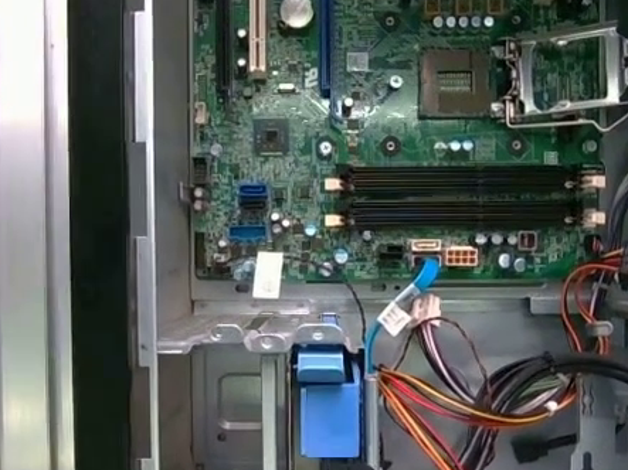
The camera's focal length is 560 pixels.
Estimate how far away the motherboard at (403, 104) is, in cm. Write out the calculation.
True size ≈ 22.0 cm
Endpoints: (193, 104), (572, 104)
Size in pixels = 572 - 193 = 379 px
Depth = focal length × true size / size in pixels = 560 × 22.0 / 379 = 32.5 cm
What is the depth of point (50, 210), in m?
0.363
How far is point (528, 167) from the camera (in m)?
0.330
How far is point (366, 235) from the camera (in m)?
0.329
